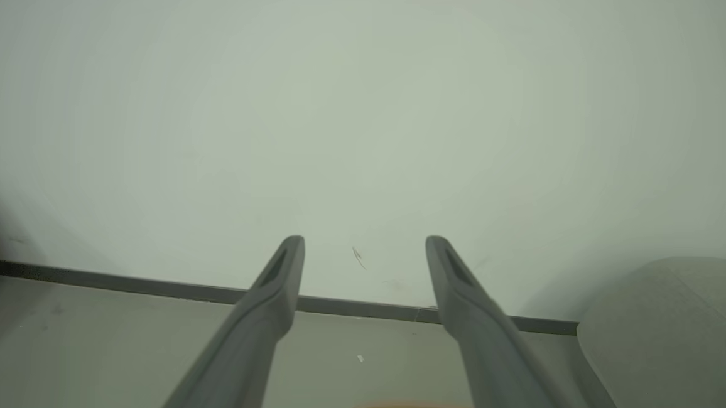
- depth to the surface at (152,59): 47.5 cm
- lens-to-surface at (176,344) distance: 59.3 cm
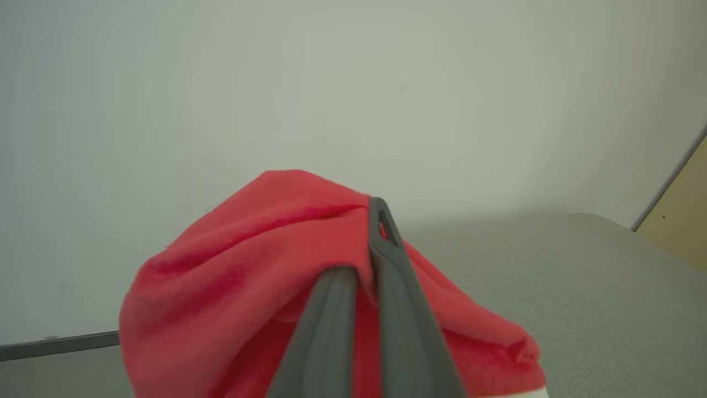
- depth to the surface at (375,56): 36.6 cm
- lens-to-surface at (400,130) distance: 42.7 cm
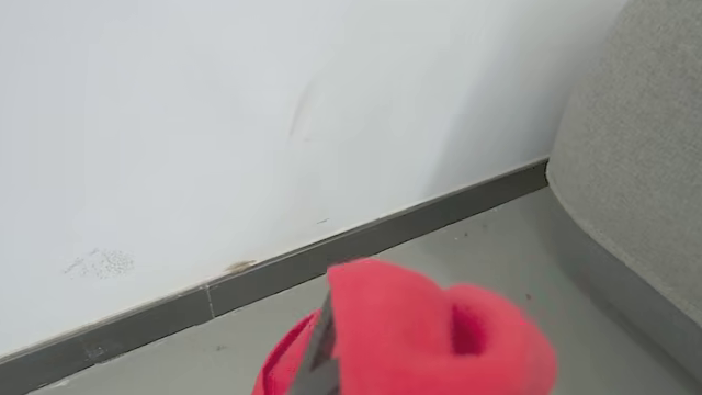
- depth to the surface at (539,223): 63.9 cm
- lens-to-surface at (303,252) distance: 51.8 cm
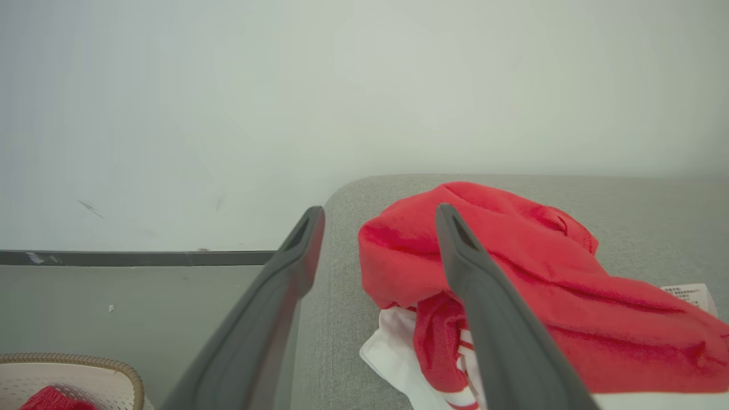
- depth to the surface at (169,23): 36.3 cm
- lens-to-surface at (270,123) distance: 46.2 cm
